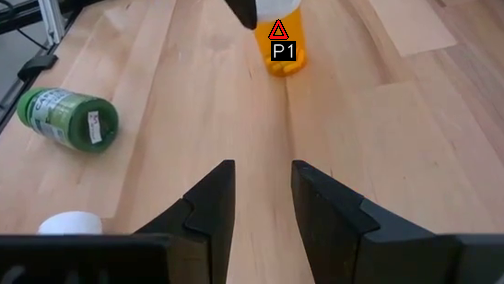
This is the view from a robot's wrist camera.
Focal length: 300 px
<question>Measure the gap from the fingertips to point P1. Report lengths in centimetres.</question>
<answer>14.7 cm</answer>
